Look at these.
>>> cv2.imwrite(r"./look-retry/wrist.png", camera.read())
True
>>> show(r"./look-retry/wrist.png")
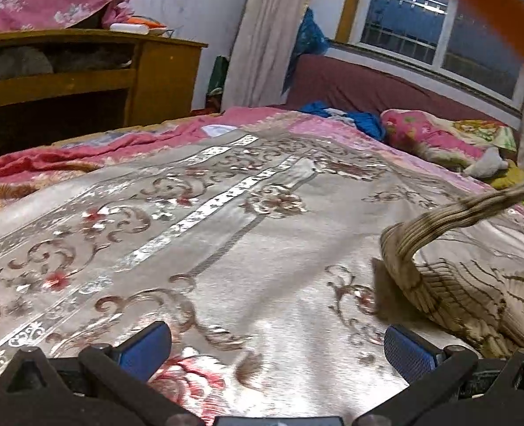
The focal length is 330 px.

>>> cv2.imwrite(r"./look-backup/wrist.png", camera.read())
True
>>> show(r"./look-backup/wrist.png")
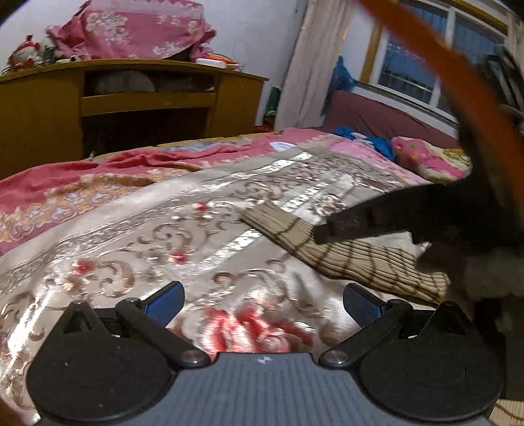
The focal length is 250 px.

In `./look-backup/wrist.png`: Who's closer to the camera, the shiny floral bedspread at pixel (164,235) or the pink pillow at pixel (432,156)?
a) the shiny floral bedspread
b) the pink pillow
a
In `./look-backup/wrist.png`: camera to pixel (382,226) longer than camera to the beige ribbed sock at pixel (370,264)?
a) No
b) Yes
a
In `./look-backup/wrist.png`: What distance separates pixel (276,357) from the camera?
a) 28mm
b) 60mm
b
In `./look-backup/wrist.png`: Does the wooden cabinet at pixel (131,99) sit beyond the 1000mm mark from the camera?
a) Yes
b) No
b
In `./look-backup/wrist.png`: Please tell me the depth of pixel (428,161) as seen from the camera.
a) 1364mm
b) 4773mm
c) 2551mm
a
